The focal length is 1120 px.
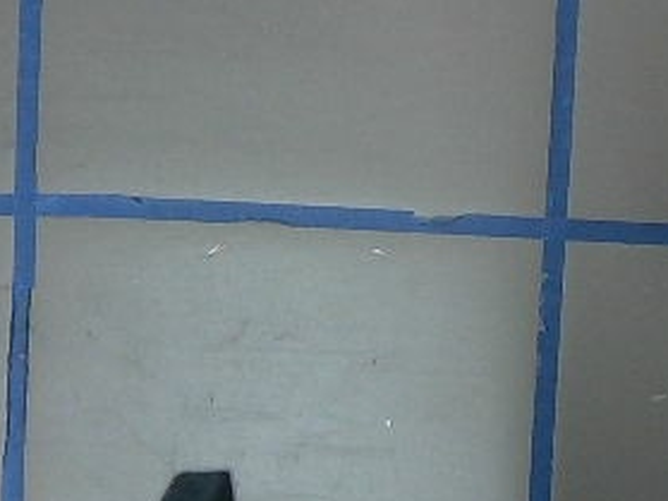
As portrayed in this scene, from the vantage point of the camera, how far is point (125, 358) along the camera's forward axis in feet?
1.730

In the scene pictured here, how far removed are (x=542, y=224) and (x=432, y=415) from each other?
0.328 feet

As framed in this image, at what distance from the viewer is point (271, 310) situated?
20.32 inches

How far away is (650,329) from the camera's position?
49.0cm

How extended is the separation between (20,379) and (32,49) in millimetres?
150

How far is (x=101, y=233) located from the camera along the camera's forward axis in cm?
52.6

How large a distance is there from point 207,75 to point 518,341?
0.604 ft

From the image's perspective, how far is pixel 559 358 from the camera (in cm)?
49.7

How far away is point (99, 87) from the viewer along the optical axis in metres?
0.522

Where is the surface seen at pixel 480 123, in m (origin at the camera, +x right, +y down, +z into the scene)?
(0.065, -0.057, 0.497)

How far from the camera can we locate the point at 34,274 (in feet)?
1.744

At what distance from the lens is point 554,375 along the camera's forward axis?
0.498m

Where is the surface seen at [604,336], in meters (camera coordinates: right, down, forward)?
(0.121, 0.039, 0.494)

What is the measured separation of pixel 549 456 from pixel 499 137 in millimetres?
146

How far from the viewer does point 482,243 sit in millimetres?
500

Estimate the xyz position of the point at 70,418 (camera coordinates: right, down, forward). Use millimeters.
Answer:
(-118, 76, 533)

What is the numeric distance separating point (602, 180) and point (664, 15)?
3.10 inches

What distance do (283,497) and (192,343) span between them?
8.1 centimetres
